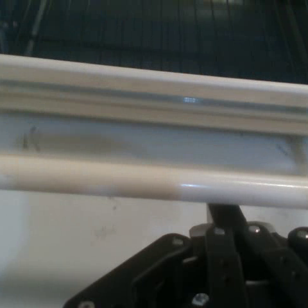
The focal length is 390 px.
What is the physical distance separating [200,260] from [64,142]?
12.19 inches

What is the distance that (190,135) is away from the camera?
17.53 inches

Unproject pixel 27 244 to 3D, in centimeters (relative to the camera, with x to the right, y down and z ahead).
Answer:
(-11.3, 8.1, 35.0)

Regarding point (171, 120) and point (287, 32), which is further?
point (287, 32)

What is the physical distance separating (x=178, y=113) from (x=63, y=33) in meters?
0.203

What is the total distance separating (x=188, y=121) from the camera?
433 mm

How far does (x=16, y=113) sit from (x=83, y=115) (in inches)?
2.85

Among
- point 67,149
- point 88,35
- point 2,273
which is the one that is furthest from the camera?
point 88,35

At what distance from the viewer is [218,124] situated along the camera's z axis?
1.436 feet

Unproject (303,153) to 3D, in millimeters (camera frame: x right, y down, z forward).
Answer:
(174, 0, 454)

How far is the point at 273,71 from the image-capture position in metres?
0.527

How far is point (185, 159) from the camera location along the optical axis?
0.425 m

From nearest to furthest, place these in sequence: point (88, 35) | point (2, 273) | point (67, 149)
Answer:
point (2, 273) → point (67, 149) → point (88, 35)

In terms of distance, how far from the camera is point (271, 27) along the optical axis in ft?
1.908

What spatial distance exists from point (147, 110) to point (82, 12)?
209 mm

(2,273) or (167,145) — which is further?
(167,145)

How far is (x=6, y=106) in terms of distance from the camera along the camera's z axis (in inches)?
16.19

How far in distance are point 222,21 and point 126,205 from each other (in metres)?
0.333

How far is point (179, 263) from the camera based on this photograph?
0.124m

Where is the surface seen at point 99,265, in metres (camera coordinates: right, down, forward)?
(-0.049, 0.100, 0.350)

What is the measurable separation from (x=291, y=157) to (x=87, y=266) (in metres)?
0.258

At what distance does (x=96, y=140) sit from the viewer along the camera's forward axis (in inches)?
16.60
